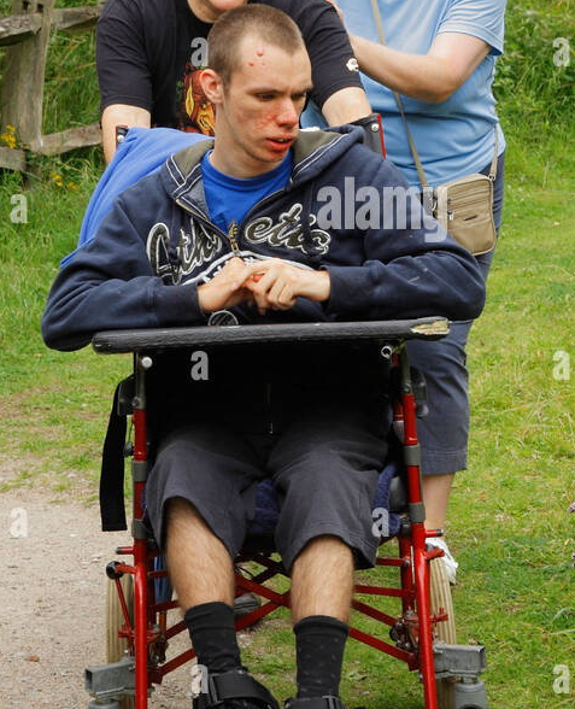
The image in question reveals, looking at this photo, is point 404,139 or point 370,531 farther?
point 404,139

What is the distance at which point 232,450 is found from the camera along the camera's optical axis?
3.77 m

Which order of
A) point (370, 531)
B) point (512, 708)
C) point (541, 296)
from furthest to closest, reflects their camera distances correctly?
1. point (541, 296)
2. point (512, 708)
3. point (370, 531)

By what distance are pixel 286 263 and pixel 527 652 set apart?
1503mm

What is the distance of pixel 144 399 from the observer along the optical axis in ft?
12.4

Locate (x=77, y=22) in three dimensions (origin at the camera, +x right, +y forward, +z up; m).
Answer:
(-1.13, 9.51, 1.79)

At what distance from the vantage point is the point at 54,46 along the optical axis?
1018cm

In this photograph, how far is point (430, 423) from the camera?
14.6 ft

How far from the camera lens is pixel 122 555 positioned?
3.97 meters

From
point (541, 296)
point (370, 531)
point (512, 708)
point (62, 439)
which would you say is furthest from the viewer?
point (541, 296)

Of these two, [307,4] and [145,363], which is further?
[307,4]

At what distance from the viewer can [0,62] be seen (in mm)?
9867

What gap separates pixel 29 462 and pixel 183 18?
2350mm

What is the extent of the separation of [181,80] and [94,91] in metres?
5.68

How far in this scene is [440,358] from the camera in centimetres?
446

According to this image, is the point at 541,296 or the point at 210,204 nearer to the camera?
the point at 210,204

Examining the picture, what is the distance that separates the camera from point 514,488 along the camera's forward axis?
5.85 m

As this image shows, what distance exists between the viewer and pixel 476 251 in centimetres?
449

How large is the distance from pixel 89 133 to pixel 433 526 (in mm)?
5345

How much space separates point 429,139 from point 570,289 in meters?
3.79

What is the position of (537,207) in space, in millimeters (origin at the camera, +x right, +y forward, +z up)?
(1425, 10018, 836)

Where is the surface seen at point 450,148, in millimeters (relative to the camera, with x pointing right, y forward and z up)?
(425, 4584, 537)

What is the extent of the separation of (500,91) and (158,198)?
7.72 meters
